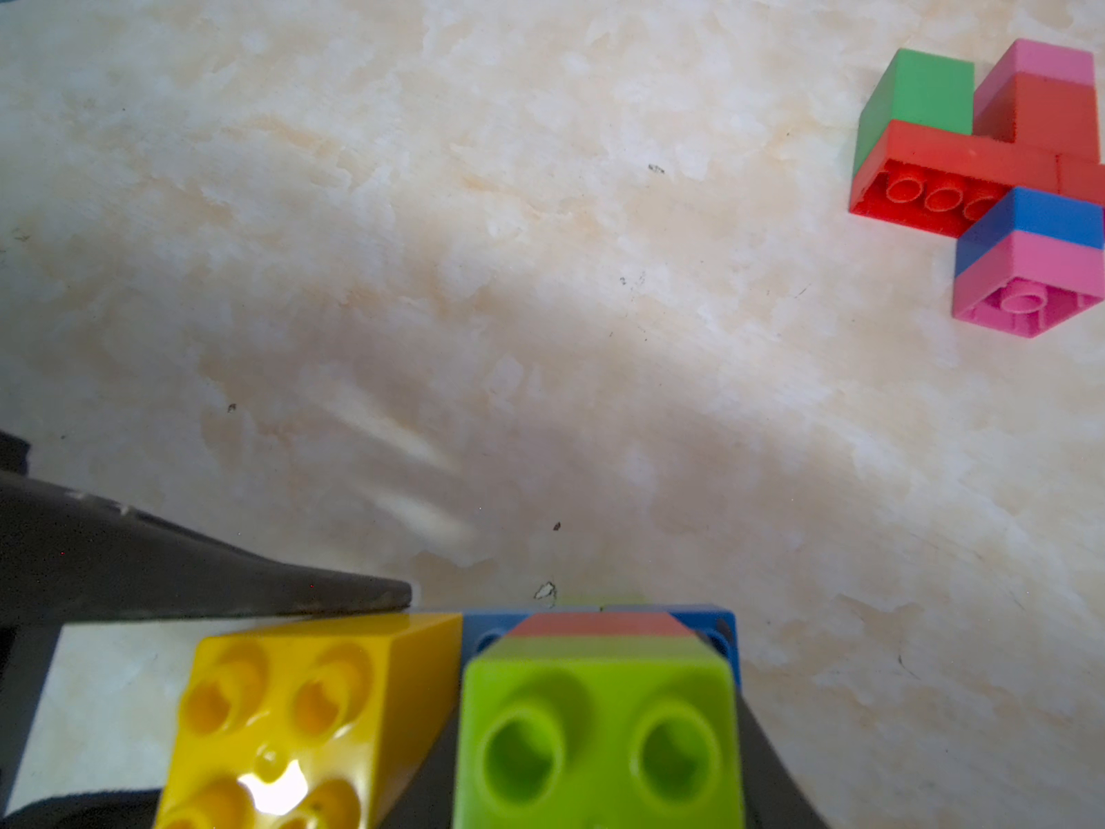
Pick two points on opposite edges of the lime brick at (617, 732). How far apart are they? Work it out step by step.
Physical size ≈ 3.1 cm
Edge pixels: (459, 732), (736, 732)
Apparent size = 736 − 459 = 277 px
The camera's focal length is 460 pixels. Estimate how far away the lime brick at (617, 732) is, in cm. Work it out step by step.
Distance from the camera = focal length × physical size ÷ apparent size = 460 × 3.1 ÷ 277 = 5.1 cm
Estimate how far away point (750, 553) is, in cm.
16.8
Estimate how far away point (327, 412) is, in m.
0.18
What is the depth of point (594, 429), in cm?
18.2
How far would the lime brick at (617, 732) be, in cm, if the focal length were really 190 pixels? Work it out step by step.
Distance from the camera = focal length × physical size ÷ apparent size = 190 × 3.1 ÷ 277 = 2.1 cm
